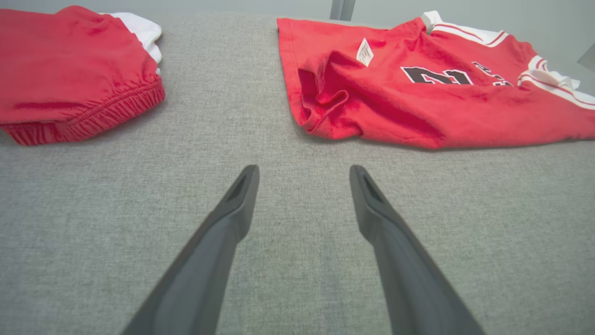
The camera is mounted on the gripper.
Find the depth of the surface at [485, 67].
Looking through the camera, the surface at [485, 67] is about 29 centimeters away.

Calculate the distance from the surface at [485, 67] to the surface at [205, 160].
In the real scene, the surface at [485, 67] and the surface at [205, 160] are separated by 37 centimeters, point to point.

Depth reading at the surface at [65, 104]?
Looking through the camera, the surface at [65, 104] is about 14 centimeters away.

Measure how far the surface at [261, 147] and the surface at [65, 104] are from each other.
The real-world distance between the surface at [261, 147] and the surface at [65, 104] is approximately 13 centimeters.

